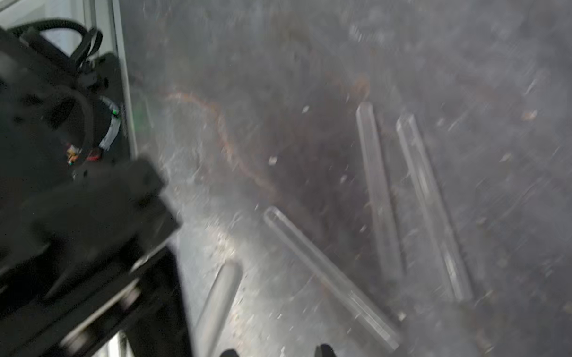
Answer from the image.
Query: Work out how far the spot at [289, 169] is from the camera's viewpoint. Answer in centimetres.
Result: The camera is 31.3 cm from the spot at [289, 169].
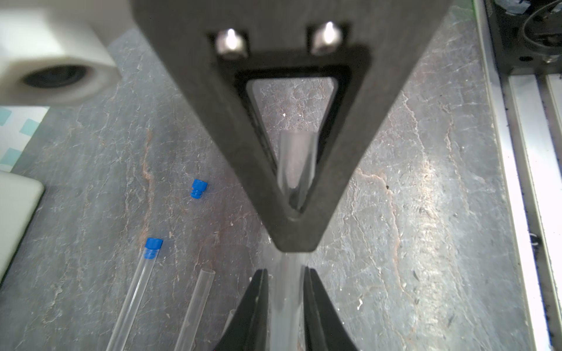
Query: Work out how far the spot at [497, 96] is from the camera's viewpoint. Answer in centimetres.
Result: The camera is 20.3 cm from the spot at [497, 96].
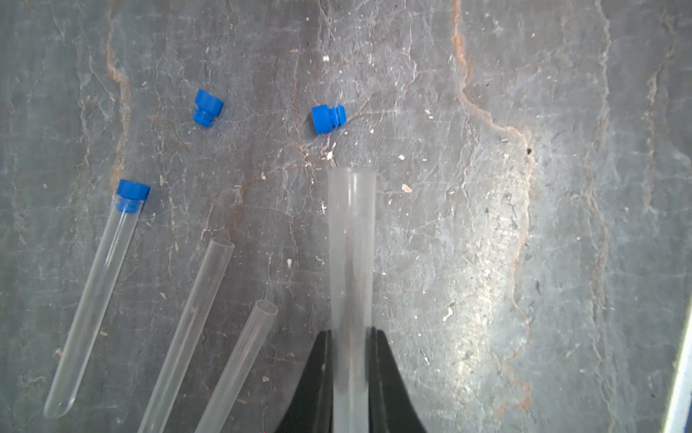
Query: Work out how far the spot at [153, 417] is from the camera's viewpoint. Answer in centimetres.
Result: The camera is 16.3 cm from the spot at [153, 417].
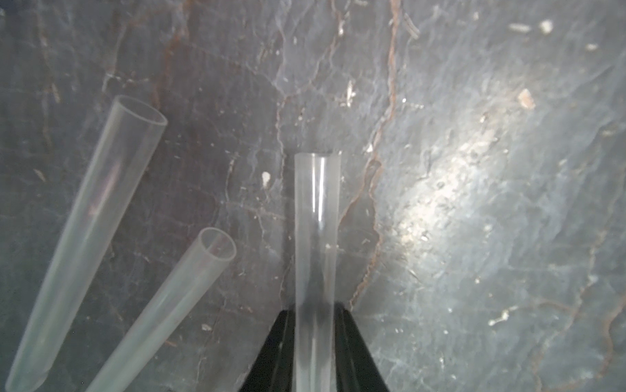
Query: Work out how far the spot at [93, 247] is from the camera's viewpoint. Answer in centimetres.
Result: The camera is 9.8 cm from the spot at [93, 247].
